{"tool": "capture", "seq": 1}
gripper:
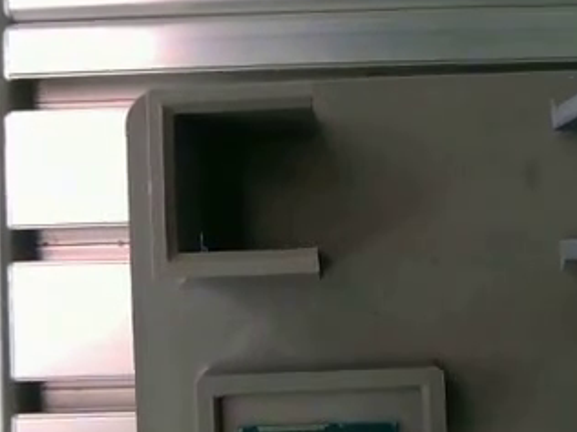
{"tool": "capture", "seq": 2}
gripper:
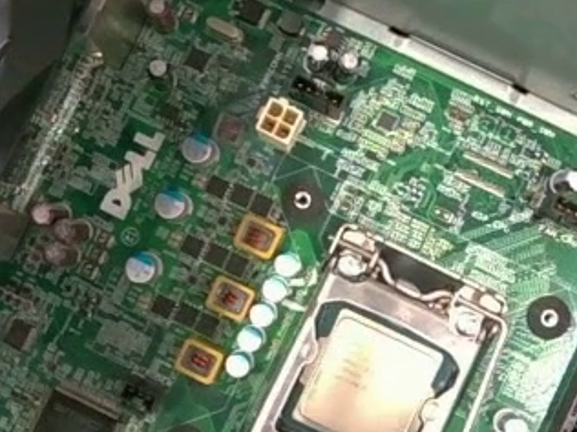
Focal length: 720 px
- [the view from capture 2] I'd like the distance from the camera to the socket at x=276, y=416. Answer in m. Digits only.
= 0.192
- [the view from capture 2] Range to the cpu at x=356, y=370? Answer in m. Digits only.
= 0.192
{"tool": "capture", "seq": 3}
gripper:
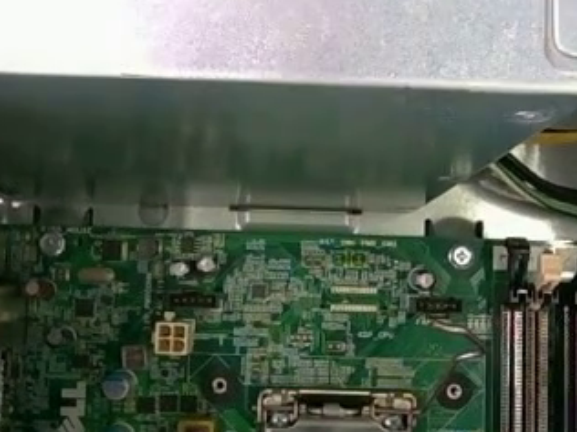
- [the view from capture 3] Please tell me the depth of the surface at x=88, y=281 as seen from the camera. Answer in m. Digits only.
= 0.235
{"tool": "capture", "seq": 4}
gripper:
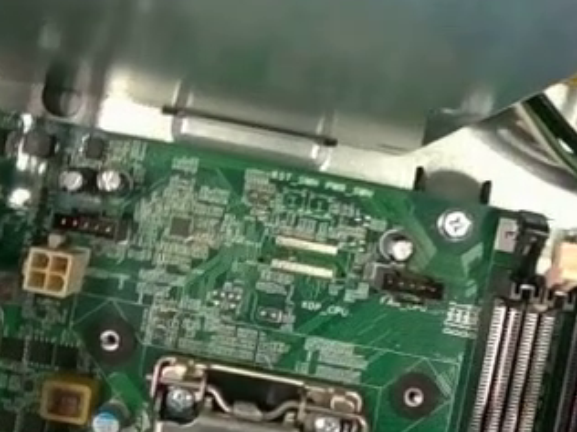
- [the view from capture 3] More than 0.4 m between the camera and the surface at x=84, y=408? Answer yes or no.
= No
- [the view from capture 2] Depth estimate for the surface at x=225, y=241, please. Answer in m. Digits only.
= 0.203
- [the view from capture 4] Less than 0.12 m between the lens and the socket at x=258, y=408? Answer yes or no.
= No
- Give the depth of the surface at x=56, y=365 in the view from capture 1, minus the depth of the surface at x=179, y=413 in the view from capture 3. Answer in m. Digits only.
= -0.042
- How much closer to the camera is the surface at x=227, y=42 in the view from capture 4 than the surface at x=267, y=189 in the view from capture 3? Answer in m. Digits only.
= 0.107
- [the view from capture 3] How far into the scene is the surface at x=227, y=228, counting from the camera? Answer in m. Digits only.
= 0.244
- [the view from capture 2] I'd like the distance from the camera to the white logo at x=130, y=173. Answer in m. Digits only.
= 0.205
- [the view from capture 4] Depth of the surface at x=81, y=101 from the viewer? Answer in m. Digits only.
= 0.184
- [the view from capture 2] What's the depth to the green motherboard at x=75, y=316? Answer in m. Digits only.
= 0.203
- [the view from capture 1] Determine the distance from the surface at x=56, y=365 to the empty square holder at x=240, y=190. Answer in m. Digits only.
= 0.067
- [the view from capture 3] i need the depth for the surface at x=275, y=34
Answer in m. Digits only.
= 0.097
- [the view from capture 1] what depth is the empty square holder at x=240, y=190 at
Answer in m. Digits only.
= 0.182
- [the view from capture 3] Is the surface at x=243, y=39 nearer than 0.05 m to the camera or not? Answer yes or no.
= No
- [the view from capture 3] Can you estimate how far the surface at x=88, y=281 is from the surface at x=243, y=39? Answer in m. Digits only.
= 0.157
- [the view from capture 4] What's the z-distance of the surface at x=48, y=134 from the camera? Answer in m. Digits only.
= 0.175
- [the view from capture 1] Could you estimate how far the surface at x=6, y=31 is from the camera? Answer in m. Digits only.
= 0.195
